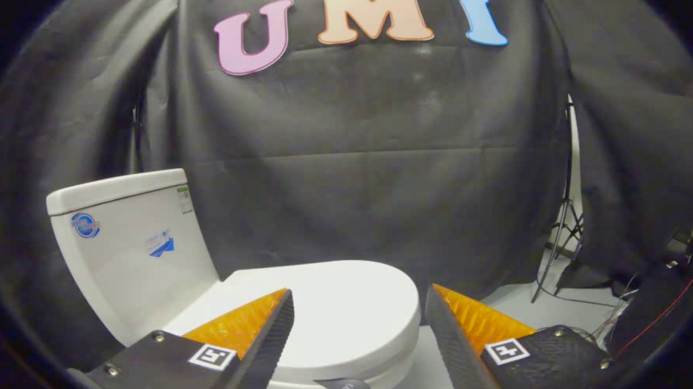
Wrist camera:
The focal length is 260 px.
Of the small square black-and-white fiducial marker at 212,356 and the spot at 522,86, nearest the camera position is the small square black-and-white fiducial marker at 212,356.
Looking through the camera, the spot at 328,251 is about 0.818 meters away.
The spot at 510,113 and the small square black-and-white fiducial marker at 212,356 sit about 0.908 meters from each other.
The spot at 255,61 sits 0.745 meters from the camera.
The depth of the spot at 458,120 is 0.706 meters.
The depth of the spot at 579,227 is 0.821 meters.
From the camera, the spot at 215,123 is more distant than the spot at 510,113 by 0.126 meters.
